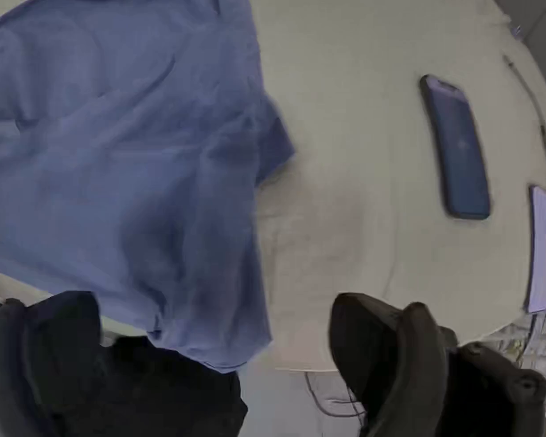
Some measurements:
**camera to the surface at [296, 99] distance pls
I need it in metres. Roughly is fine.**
Roughly 0.19 m.

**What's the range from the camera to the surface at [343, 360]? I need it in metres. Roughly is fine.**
Looks like 0.10 m.

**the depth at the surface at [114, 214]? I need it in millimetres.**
That's 164 mm.

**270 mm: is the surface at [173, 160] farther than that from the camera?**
No.

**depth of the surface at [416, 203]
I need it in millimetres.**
The surface at [416, 203] sits about 192 mm away.

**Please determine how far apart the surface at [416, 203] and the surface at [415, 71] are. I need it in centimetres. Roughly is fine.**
About 15 cm.

